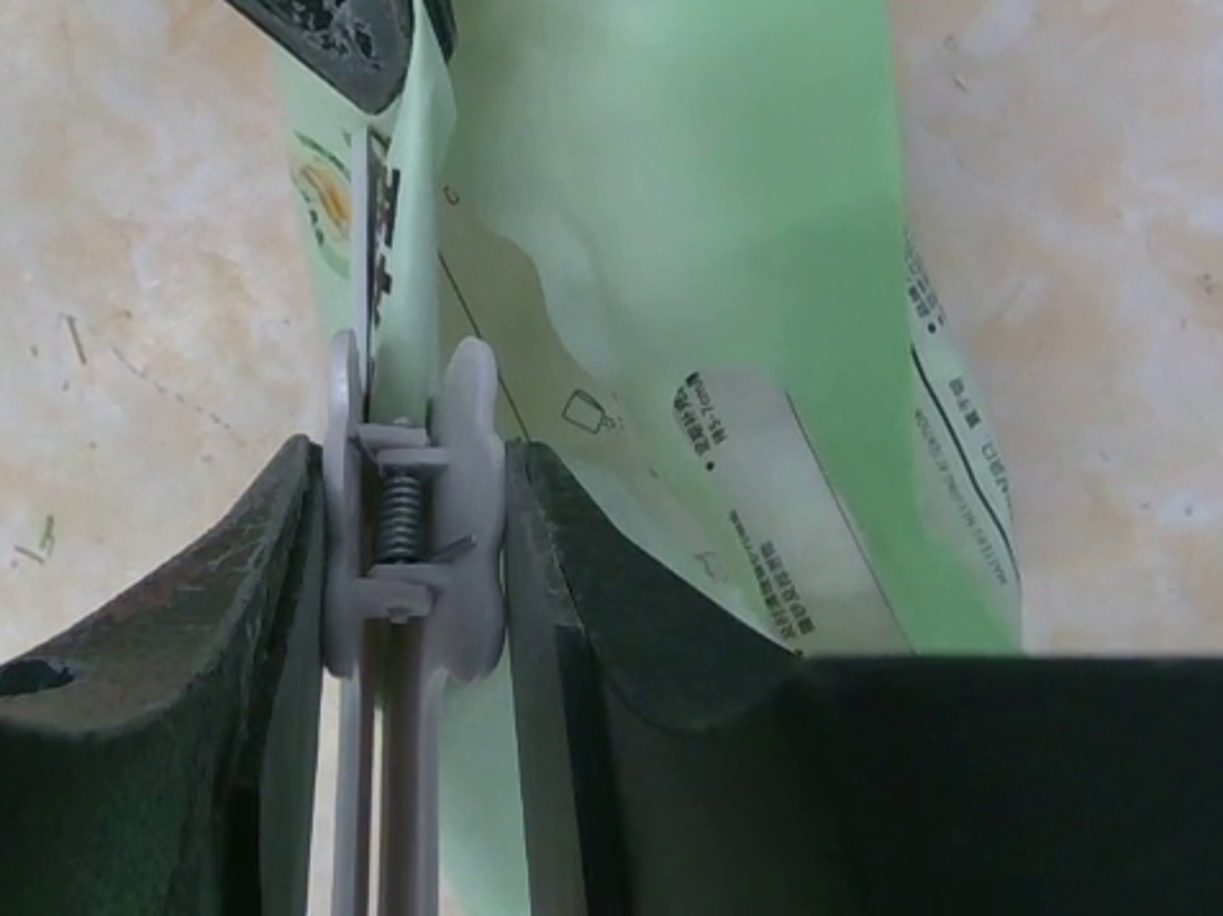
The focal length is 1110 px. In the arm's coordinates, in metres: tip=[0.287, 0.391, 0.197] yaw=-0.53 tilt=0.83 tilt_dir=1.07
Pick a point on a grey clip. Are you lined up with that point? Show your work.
Grey clip: pixel (408, 534)
Going straight down, the gripper lands at: (430, 460)
Error right in the picture ≈ -0.003 m
Error up in the picture ≈ -0.009 m
Picture right, in the arm's axes = (cos(yaw), sin(yaw)) = (cos(-0.53), sin(-0.53)) = (0.863, -0.506)
Picture up, in the arm's axes = (-sin(yaw), cos(yaw)) = (0.506, 0.863)
Move = error right * picture right + error up * picture up = -0.003 * (0.863, -0.506) + (-0.009) * (0.506, 0.863) = (-0.007, -0.006) m
Goal = tip + move = (0.287, 0.391) + (-0.007, -0.006) = (0.280, 0.385) m
Distance to move = sqrt((-0.007)^2 + (-0.006)^2) = 0.009 m
Lined up (within 0.02 m)? 0.009 < 0.02, so yes
